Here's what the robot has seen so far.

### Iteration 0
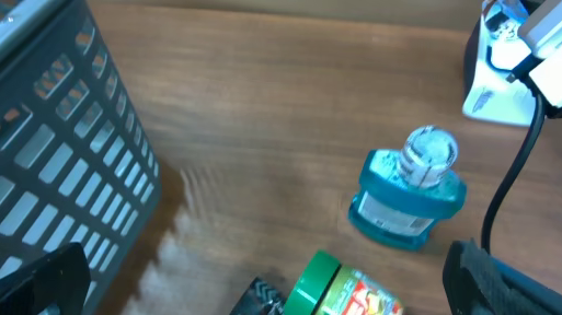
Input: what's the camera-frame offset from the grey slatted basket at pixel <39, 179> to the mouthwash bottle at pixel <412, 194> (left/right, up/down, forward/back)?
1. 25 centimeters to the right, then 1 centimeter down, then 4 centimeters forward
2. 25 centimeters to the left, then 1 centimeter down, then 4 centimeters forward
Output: 1

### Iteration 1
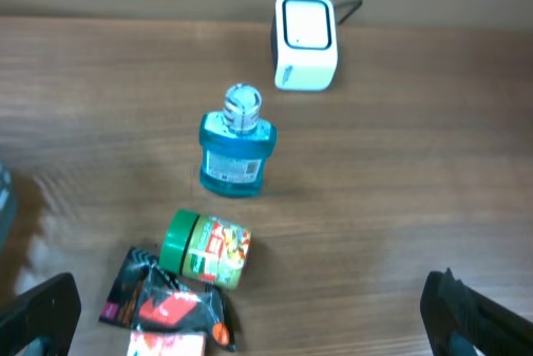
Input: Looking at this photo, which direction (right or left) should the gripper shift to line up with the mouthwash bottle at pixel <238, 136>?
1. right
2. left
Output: 2
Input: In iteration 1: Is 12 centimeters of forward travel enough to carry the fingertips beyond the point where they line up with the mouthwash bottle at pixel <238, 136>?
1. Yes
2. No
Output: 2
